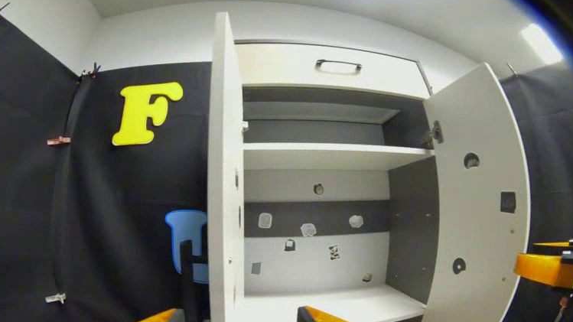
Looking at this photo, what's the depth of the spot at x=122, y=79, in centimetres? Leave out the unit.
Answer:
66.8
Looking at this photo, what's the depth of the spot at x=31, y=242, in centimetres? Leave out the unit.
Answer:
39.3
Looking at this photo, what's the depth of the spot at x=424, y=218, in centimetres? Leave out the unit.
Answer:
45.6
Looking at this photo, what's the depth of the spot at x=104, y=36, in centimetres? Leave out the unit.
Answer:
75.6
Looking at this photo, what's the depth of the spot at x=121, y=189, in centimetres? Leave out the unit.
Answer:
58.0
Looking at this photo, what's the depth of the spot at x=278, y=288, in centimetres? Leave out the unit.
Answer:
51.2
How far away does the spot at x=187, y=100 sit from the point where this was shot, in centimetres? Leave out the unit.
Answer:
68.8
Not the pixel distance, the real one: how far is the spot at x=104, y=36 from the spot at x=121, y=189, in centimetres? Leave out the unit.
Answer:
86.3
